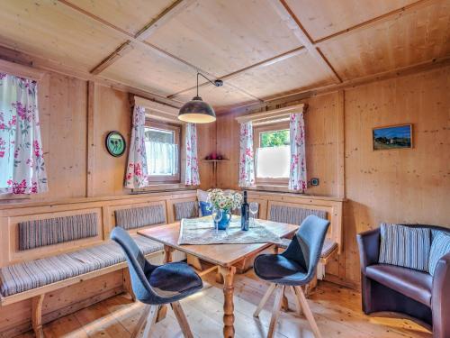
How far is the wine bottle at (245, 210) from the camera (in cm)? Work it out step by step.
Opposite edges: (244, 190), (244, 230)
Physical size ≈ 37.5 cm
Size in the image = 230 - 190 = 40 px
Focal length ≈ 230 px
Depth = focal length · physical size / size in the image = 230 · 37.5 / 40 = 215.6 cm
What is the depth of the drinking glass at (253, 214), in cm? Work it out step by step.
Opposite edges: (254, 201), (254, 227)
Physical size ≈ 25.2 cm
Size in the image = 227 - 201 = 26 px
Depth = focal length · physical size / size in the image = 230 · 25.2 / 26 = 222.9 cm
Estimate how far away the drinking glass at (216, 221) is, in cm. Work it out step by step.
Opposite edges: (215, 209), (217, 233)
Physical size ≈ 22.8 cm
Size in the image = √((217 - 215)² + (233 - 209)²) = 24 px
Depth = focal length · physical size / size in the image = 230 · 22.8 / 24 = 218.5 cm
